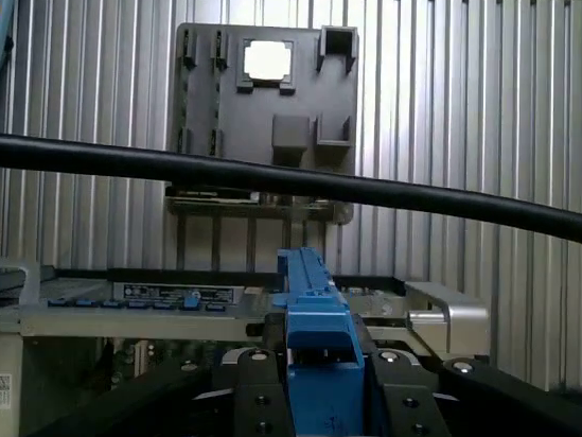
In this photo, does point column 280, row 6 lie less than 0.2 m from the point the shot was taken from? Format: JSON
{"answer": false}
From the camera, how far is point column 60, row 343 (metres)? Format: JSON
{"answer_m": 0.352}
